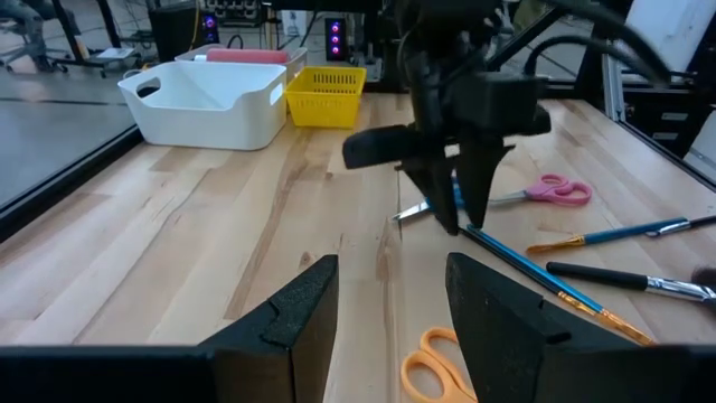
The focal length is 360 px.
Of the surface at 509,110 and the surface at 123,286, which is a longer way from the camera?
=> surface at 123,286
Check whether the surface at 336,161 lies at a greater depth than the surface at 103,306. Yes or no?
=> Yes.
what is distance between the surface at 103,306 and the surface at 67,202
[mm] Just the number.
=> 187
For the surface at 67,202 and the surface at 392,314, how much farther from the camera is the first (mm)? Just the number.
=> 119
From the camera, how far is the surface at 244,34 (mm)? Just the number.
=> 4456
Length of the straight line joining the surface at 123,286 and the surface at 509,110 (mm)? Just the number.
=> 321
